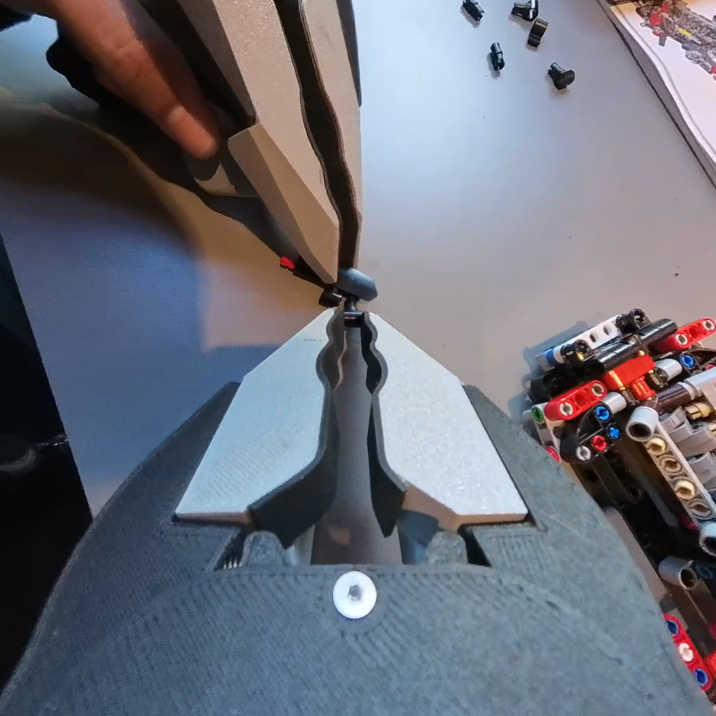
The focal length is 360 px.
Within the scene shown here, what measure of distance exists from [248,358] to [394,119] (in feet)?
0.499

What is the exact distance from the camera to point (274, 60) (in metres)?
0.106

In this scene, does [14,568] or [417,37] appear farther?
[417,37]

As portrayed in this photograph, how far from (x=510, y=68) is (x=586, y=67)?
5.3 centimetres

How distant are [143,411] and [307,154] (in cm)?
11.3

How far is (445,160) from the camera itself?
189mm

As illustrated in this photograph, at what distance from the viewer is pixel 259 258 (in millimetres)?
161

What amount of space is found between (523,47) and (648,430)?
239mm

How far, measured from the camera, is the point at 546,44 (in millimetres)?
222

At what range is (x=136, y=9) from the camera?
0.098 m

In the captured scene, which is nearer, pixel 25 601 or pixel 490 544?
pixel 490 544

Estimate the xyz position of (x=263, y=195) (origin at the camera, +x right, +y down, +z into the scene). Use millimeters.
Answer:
(-32, -57, 120)

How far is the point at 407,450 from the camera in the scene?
0.253ft

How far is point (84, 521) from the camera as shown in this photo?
180 millimetres

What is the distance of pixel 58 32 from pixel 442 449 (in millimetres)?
207

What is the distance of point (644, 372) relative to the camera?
0.462ft

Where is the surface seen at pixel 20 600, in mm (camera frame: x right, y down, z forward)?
(-142, 101, 151)

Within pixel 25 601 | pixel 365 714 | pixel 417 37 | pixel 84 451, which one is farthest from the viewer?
pixel 417 37

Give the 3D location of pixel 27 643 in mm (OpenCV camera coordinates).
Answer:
(-139, 119, 151)

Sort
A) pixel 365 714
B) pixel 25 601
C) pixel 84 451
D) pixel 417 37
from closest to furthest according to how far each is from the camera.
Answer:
pixel 365 714
pixel 84 451
pixel 25 601
pixel 417 37

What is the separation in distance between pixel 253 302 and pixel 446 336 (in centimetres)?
8.9

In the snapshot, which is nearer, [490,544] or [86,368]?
[490,544]

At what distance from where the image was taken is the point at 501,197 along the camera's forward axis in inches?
7.41
